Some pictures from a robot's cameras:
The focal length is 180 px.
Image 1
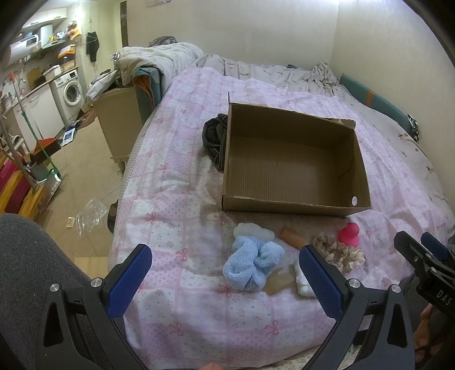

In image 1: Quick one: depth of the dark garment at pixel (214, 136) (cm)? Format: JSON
{"result_cm": 41.0}
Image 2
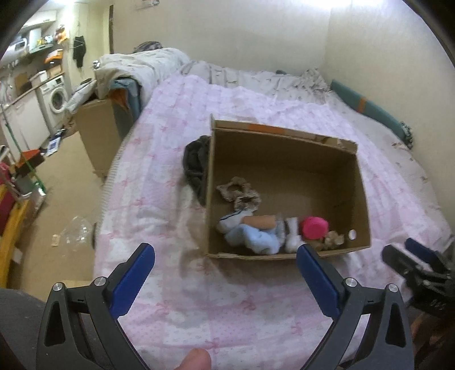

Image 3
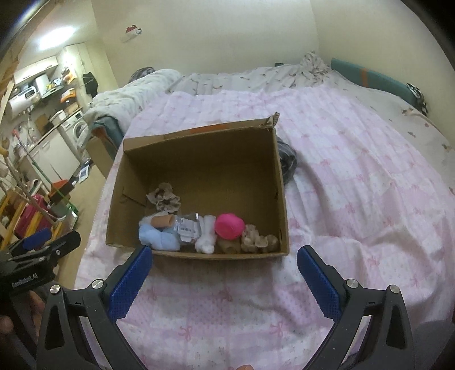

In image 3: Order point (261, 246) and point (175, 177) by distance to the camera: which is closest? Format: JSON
{"result": "point (261, 246)"}
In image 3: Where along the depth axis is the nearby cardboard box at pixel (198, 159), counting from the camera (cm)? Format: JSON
{"result_cm": 32.9}
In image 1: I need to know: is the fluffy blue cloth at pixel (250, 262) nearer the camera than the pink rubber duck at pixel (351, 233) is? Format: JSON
{"result": true}
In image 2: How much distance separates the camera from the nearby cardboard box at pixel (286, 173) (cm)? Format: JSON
{"result_cm": 35.2}
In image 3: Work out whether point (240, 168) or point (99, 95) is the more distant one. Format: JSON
{"result": "point (99, 95)"}
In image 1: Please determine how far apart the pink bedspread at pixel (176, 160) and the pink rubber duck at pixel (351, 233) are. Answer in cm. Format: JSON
{"result_cm": 39.7}
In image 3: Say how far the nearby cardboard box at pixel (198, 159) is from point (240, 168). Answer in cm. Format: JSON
{"result_cm": 8.2}
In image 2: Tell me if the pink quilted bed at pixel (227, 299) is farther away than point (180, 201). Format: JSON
{"result": false}
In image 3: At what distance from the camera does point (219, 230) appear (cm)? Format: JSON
{"result_cm": 27.9}
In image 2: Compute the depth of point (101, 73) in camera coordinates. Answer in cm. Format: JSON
{"result_cm": 34.6}
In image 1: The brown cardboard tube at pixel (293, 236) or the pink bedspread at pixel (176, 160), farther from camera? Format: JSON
{"result": "pink bedspread"}
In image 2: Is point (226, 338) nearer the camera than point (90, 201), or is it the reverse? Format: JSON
{"result": "point (226, 338)"}
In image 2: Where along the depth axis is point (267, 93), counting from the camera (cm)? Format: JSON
{"result_cm": 90.2}
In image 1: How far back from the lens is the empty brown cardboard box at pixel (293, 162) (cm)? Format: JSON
{"result_cm": 37.3}
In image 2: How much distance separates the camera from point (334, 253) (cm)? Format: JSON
{"result_cm": 21.0}
